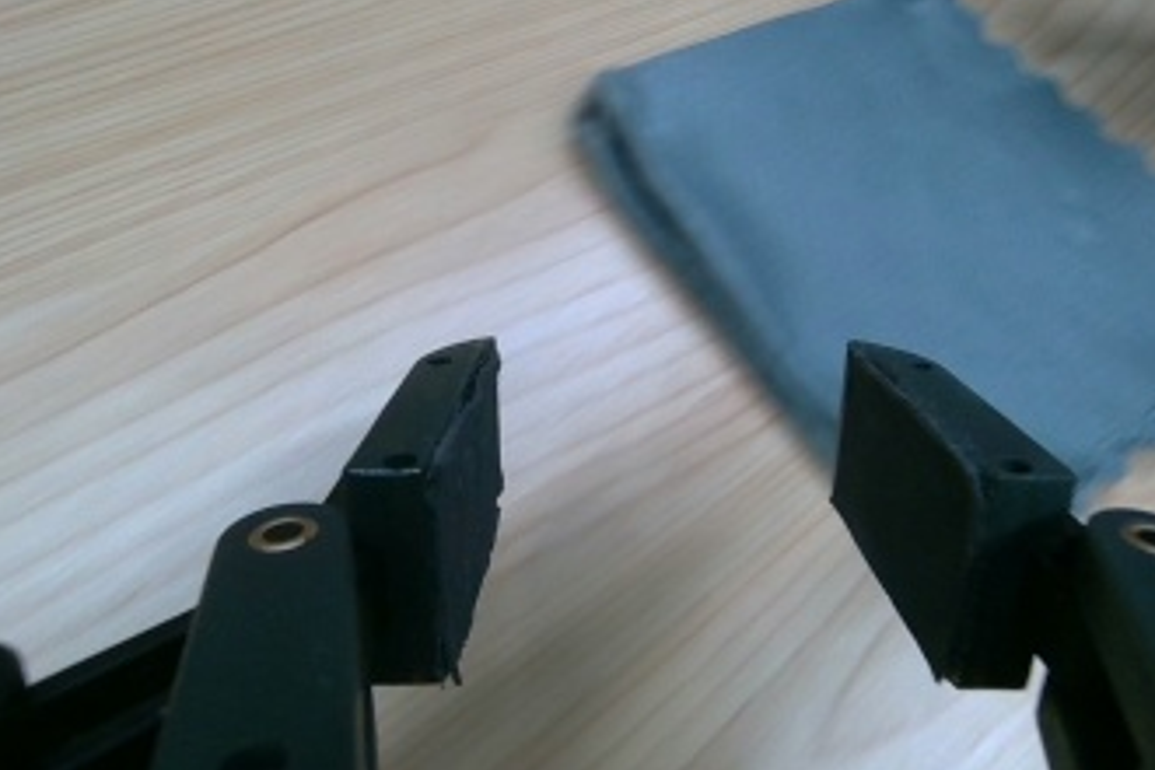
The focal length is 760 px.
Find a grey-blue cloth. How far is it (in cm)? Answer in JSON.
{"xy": [869, 187], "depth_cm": 17.3}
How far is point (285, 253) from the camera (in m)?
0.141
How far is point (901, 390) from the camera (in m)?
0.085
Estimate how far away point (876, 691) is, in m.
0.121
